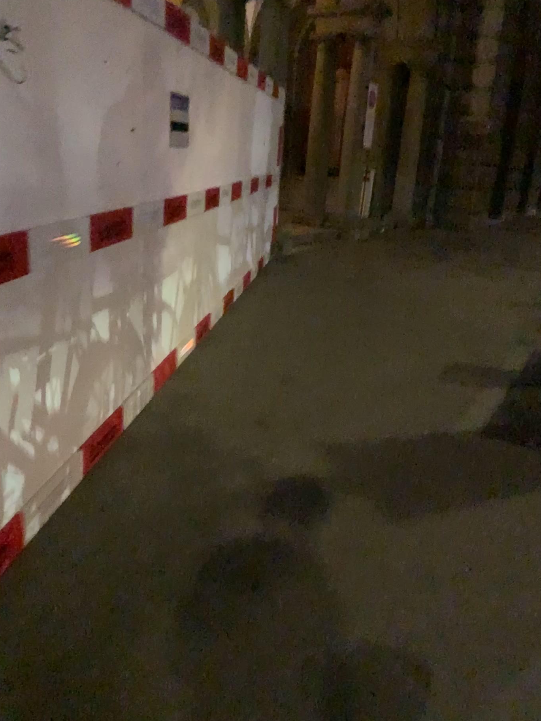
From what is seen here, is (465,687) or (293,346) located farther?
(293,346)

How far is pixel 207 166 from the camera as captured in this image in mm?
4473

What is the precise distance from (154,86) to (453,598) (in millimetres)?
2685

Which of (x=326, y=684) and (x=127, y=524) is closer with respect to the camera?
(x=326, y=684)

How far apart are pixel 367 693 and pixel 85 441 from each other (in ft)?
5.41

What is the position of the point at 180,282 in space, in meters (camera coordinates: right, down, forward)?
(-0.59, -0.52, 4.15)

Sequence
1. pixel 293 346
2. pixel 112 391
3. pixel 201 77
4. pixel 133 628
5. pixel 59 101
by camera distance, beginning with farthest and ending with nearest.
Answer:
pixel 293 346 > pixel 201 77 > pixel 112 391 > pixel 133 628 > pixel 59 101

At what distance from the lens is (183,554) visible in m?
2.31

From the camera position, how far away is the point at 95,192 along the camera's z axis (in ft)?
8.23

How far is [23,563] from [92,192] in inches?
54.9

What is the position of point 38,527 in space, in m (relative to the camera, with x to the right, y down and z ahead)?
(-0.89, 0.64, 2.40)

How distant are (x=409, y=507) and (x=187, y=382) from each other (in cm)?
169

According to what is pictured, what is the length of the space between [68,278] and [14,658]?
1.29m

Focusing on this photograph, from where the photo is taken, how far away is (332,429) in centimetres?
343

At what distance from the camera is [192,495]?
269 centimetres

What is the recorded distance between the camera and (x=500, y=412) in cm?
385

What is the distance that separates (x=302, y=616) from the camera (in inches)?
80.8

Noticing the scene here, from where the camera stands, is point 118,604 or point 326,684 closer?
point 326,684

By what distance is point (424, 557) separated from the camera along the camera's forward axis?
2398 millimetres

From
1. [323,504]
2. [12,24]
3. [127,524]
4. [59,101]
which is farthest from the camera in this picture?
[323,504]

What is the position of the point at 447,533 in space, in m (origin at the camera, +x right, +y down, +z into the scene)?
(0.72, 0.70, 2.56)

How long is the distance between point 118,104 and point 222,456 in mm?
1693

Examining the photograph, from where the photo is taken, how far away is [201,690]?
174 centimetres
